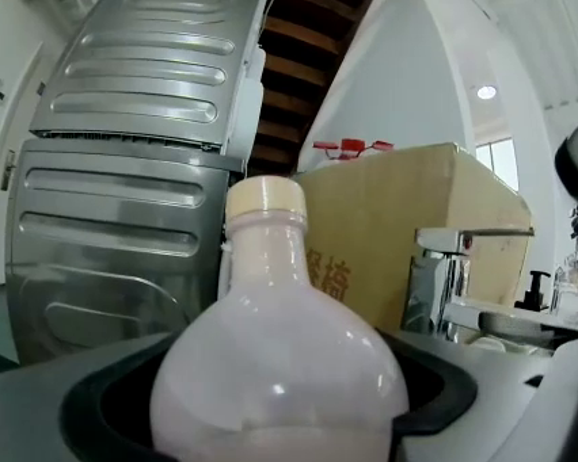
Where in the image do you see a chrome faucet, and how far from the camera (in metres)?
(445, 278), 0.140 metres

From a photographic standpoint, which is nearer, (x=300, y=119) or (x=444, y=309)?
(x=444, y=309)

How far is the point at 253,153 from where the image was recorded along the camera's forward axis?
6.237ft

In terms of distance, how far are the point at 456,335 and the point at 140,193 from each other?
18.49 inches

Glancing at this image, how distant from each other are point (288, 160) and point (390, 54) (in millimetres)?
1300

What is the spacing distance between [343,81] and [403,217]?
5.824 ft

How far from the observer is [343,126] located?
1.452 meters

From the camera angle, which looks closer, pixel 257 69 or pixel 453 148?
pixel 453 148

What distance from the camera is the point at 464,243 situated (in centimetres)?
13.7

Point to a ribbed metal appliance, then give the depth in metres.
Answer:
[130, 153], 0.310 metres

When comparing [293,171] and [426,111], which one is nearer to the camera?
[426,111]

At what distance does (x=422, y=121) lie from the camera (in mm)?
789

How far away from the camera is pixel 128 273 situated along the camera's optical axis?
1.026ft

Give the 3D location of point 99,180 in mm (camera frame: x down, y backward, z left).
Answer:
(-95, -290, 351)

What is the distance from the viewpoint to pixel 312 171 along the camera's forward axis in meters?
0.480

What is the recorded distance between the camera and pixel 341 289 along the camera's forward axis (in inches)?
13.28

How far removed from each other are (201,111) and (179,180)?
150 mm

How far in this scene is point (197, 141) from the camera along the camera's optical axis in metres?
0.357

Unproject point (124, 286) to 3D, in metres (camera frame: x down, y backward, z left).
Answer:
(0.104, -0.309, 0.305)
